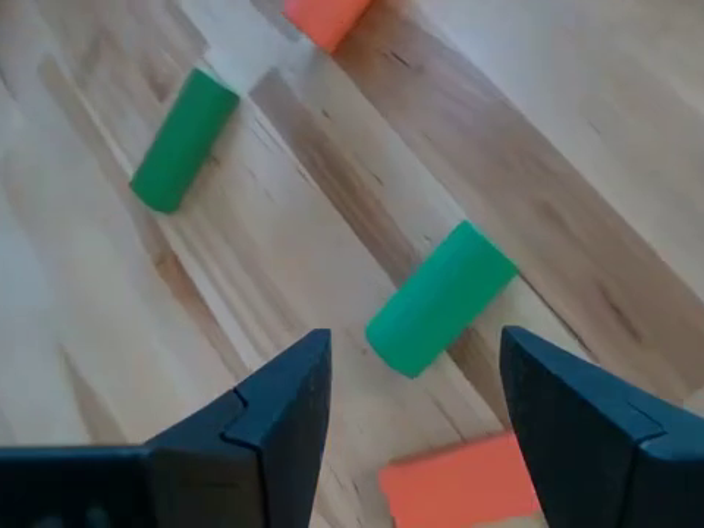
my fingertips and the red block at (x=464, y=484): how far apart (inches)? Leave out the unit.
4.1

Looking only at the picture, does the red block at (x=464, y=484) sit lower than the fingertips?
yes

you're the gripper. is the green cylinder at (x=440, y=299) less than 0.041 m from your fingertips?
no

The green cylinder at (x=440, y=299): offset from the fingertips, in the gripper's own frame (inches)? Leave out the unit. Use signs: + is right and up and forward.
0.6, -0.8, 2.7

